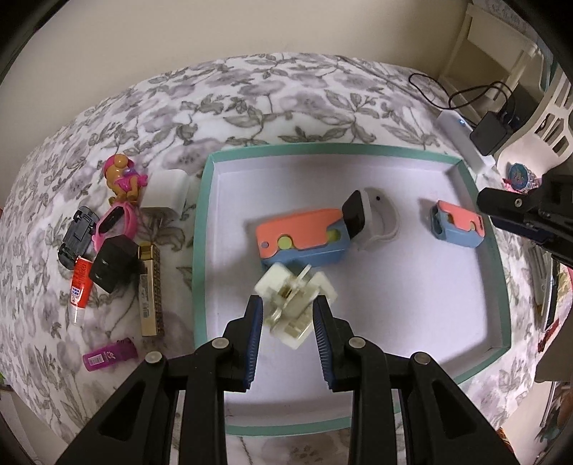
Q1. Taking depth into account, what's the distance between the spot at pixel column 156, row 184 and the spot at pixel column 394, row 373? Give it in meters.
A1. Roughly 0.226 meters

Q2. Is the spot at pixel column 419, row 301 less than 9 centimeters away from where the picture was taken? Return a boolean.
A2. False

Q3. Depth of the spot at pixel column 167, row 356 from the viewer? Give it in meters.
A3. Roughly 0.147 meters

